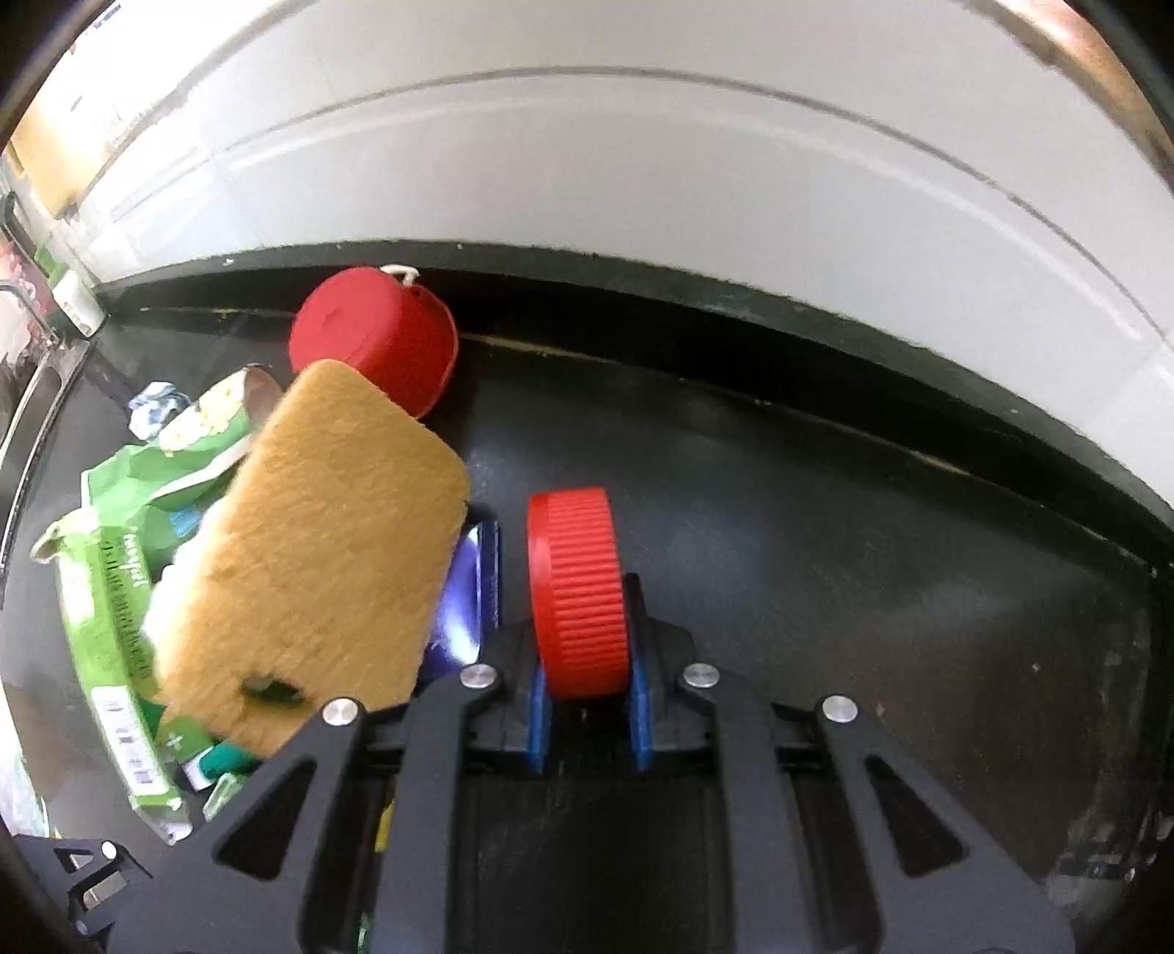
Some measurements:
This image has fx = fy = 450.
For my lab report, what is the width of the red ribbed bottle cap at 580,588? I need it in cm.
1.8 cm
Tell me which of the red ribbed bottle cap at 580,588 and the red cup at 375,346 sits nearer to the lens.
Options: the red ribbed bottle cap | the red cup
the red ribbed bottle cap
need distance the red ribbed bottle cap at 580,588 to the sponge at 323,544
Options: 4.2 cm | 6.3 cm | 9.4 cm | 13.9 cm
6.3 cm
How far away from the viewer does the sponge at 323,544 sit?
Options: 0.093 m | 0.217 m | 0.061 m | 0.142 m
0.093 m
